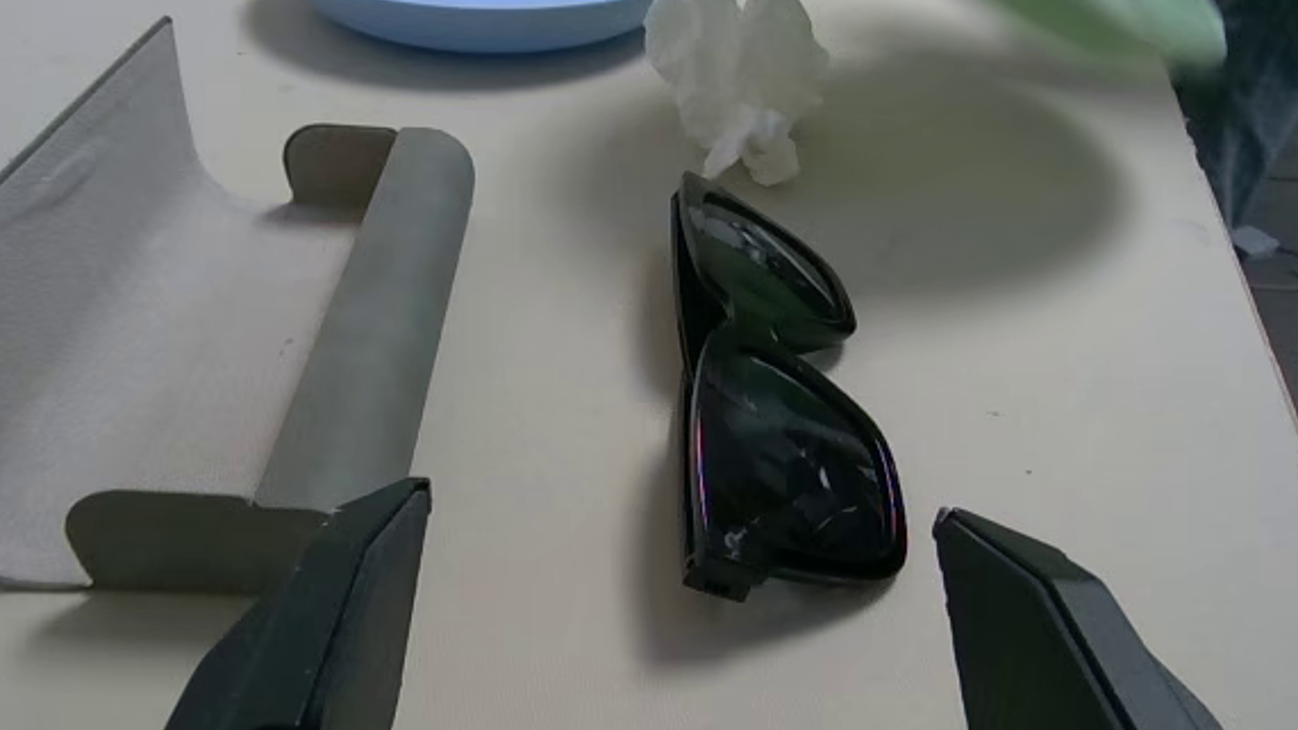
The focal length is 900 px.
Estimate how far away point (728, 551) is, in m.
0.17
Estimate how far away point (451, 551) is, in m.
0.18
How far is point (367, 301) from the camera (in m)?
0.20
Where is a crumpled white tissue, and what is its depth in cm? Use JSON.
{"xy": [742, 69], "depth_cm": 30.2}
